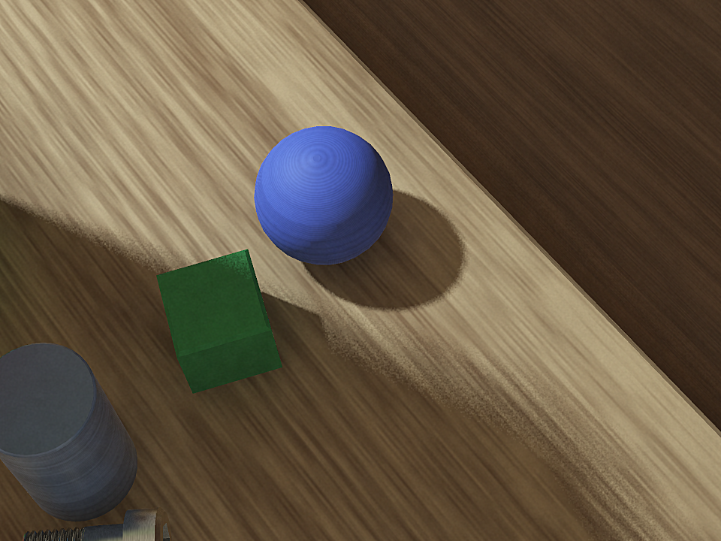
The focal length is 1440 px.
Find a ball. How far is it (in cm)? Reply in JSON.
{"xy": [323, 195], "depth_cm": 39.3}
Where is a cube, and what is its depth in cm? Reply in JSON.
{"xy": [218, 321], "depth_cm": 38.9}
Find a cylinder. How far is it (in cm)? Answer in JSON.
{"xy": [62, 433], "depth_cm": 35.2}
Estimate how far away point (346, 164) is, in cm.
39.6
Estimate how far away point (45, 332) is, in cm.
42.1
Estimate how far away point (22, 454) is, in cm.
35.0
